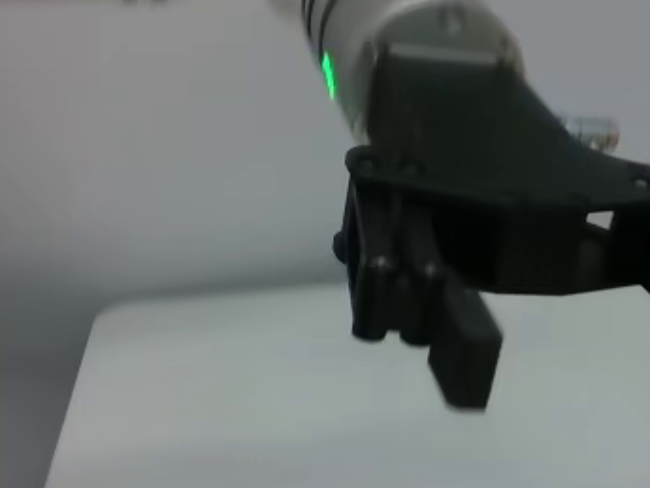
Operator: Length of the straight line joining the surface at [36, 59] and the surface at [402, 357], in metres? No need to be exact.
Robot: I'd say 0.30m.
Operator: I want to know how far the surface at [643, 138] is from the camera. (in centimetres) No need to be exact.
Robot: Looks like 83cm.
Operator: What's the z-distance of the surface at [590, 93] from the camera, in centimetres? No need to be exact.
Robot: That's 81cm.
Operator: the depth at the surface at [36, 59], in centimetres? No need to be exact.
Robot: The depth is 78cm.
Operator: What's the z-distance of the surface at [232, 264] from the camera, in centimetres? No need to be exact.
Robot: 86cm from the camera.
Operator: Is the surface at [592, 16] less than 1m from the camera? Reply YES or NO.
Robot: YES.
